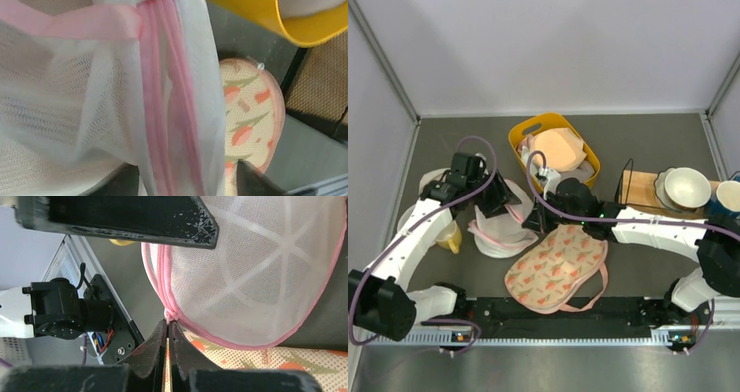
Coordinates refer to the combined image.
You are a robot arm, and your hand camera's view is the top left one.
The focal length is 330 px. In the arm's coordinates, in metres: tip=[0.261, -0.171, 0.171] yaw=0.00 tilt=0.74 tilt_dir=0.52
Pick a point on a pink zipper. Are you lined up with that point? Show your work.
Pink zipper: at (173, 152)
Spot straight below the gripper: (186, 169)
Error right in the picture: about -0.010 m
Error up in the picture: about 0.017 m
Picture right, in the arm's axes = (cos(yaw), sin(yaw)) = (cos(0.00), sin(0.00)) = (1.000, 0.000)
Picture up, in the arm's axes = (-sin(yaw), cos(yaw)) = (0.000, 1.000)
Move = error right * picture right + error up * picture up = -0.010 * (1.000, 0.000) + 0.017 * (0.000, 1.000) = (-0.010, 0.017) m
Target = tip + move = (0.261, -0.171) + (-0.010, 0.017) = (0.251, -0.154) m
Distance to move = sqrt((-0.010)^2 + 0.017^2) = 0.01972 m
Lined up (within 0.02 m)? 0.01972 < 0.02, so yes
